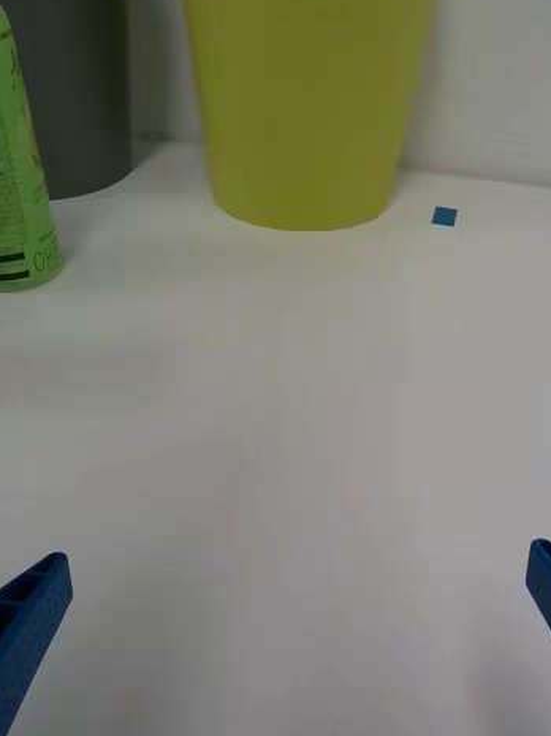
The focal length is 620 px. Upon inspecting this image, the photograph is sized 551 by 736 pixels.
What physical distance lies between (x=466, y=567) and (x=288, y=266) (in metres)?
0.264

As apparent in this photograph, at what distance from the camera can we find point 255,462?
0.299 meters

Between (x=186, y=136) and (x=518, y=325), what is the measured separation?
415 millimetres

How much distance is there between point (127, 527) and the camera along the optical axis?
0.879ft

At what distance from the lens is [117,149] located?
557 mm

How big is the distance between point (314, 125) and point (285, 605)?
0.337 meters

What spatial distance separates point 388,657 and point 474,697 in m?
0.032

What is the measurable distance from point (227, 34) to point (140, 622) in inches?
14.56

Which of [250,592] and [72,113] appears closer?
[250,592]

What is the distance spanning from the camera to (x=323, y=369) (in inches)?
14.08

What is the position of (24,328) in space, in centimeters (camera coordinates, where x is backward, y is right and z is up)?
(-38.6, -15.3, 2.4)

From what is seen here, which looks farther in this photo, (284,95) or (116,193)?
(116,193)

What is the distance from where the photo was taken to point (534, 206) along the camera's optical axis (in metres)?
0.549

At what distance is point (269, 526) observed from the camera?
26.9cm

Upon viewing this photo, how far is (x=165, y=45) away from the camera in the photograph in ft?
1.971

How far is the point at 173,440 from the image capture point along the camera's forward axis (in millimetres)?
310

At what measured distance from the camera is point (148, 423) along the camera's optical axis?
320 millimetres

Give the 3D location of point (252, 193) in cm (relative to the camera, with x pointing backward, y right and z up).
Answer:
(-48.8, -1.7, 13.5)

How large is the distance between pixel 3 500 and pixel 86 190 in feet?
1.131

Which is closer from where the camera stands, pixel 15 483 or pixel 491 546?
pixel 491 546

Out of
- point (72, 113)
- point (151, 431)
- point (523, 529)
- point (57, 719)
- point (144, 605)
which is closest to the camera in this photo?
point (57, 719)

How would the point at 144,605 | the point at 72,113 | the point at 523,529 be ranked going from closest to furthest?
the point at 144,605
the point at 523,529
the point at 72,113

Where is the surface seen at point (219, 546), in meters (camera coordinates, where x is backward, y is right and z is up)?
(-0.261, -0.023, -0.075)
